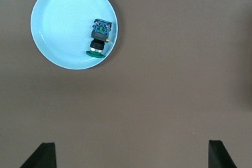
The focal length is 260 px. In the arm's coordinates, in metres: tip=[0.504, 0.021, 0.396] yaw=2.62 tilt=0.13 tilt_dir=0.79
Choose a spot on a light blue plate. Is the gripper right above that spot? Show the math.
Light blue plate: at (62, 19)
Where the gripper would land: (151, 37)
Gap right in the image ≈ -0.190 m
Gap up in the image ≈ 0.040 m
Image right, in the arm's axes = (cos(yaw), sin(yaw)) = (cos(2.62), sin(2.62)) = (-0.867, 0.498)
Image up, in the arm's axes = (-sin(yaw), cos(yaw)) = (-0.498, -0.867)
Move = gap right × image right + gap up × image up = -0.190 × (-0.867, 0.498) + 0.040 × (-0.498, -0.867) = (0.145, -0.129) m
New position = tip + move = (0.504, 0.021) + (0.145, -0.129) = (0.649, -0.108) m
Length of the move = √(0.145² + (-0.129)²) = 0.194 m
Lined up (within 0.02 m)? 0.194 ≥ 0.02, so no
